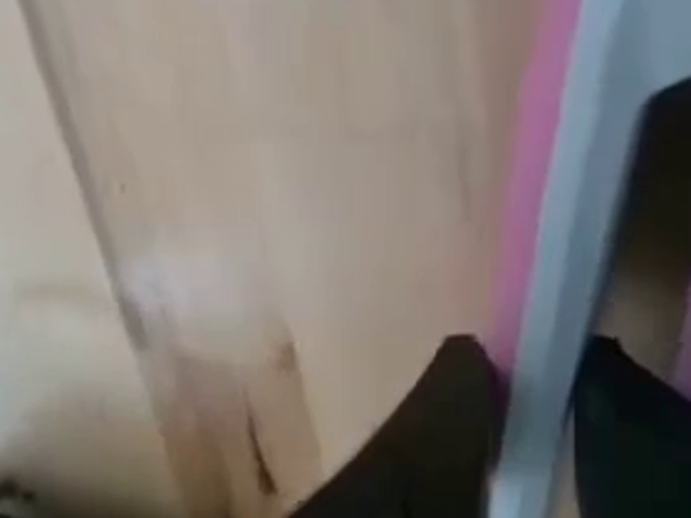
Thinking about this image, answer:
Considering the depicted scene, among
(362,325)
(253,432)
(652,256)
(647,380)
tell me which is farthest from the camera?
(253,432)

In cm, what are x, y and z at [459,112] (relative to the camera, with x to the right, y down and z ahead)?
(1.8, -2.3, 12.7)

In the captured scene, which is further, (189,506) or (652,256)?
(189,506)

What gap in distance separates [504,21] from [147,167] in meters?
0.08

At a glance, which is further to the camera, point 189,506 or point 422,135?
point 189,506

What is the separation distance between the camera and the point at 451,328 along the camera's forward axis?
0.475 ft

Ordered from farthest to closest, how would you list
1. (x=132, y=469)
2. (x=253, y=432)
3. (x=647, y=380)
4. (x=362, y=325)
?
(x=132, y=469) > (x=253, y=432) > (x=362, y=325) > (x=647, y=380)

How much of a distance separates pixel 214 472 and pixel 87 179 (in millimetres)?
72

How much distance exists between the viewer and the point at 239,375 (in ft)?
0.58

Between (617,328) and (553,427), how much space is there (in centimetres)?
3.5

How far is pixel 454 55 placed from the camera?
0.403 ft

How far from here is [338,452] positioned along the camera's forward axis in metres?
0.17

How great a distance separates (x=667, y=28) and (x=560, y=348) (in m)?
0.04

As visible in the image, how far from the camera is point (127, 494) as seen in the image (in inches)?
8.37

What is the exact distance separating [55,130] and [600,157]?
0.12 m

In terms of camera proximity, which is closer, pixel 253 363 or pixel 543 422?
pixel 543 422

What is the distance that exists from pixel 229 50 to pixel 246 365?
0.07 meters

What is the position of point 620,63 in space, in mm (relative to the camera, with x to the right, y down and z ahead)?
(33, -23, 91)

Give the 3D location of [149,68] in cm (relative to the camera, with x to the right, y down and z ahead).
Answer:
(-3.5, -3.5, 15.3)

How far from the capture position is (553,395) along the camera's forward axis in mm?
100

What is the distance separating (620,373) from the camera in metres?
0.09

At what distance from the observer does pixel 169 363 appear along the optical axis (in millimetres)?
185

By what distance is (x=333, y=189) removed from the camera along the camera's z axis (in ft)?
0.47
